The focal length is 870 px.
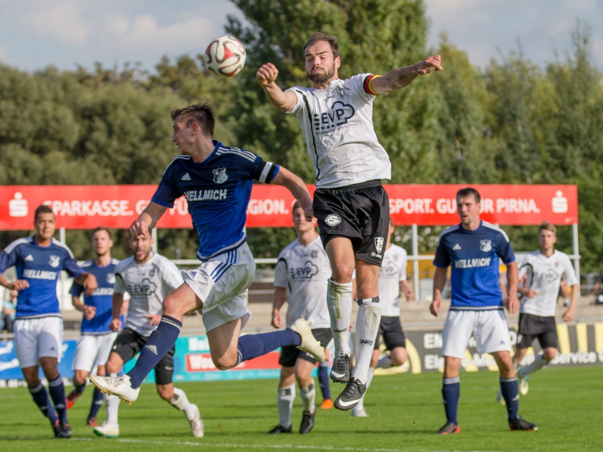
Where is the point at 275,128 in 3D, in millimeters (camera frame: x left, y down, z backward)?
(1006, -3784, -33802)

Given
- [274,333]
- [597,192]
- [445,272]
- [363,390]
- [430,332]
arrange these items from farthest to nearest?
[597,192], [430,332], [445,272], [274,333], [363,390]

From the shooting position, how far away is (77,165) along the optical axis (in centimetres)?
4669

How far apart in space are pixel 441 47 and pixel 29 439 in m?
52.6

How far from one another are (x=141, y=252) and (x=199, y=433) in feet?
8.17

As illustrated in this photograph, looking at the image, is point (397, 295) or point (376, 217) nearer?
point (376, 217)

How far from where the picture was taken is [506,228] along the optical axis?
4724cm

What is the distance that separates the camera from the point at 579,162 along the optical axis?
168 feet

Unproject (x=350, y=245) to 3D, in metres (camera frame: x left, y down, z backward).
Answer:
(-0.40, 0.16, -7.19)

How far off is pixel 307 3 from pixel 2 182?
20586 mm

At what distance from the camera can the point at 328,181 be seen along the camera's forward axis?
721 cm

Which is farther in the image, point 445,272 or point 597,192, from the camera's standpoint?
point 597,192

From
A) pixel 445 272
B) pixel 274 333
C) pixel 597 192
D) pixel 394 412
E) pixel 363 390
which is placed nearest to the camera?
pixel 363 390

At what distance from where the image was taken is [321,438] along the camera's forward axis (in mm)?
10332

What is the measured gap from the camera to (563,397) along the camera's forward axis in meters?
14.8

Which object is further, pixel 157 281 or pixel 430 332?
pixel 430 332

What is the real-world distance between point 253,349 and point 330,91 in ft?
8.37

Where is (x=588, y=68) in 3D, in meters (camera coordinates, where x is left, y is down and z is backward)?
(-17.53, -9.66, -53.64)

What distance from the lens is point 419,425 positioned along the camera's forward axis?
11505mm

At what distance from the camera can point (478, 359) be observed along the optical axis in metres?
22.7

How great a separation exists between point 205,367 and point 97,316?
925 centimetres

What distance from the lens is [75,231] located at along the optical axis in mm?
46506

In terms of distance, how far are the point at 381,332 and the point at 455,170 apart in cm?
3653
